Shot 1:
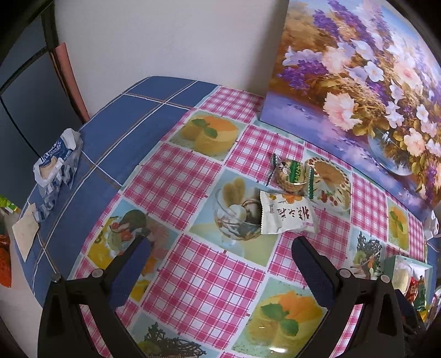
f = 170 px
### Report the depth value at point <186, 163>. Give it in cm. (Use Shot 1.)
approximately 27.4 cm

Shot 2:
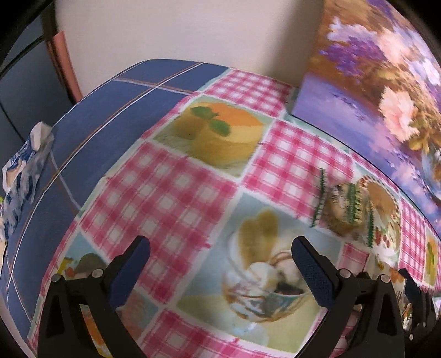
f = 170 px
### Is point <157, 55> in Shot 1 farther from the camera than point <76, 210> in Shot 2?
yep

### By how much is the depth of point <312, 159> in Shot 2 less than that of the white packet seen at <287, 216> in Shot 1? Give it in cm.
3.8 cm

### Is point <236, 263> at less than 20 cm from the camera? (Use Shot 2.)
yep

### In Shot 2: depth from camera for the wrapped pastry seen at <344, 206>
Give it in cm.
approximately 12.3 cm

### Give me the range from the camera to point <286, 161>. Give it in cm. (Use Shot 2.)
approximately 17.2 cm

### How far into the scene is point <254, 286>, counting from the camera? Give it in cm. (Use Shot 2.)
approximately 11.3 cm

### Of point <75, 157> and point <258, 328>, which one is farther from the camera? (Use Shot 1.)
point <75, 157>

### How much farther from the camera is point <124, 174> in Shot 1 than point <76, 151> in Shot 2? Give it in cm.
8.2 cm

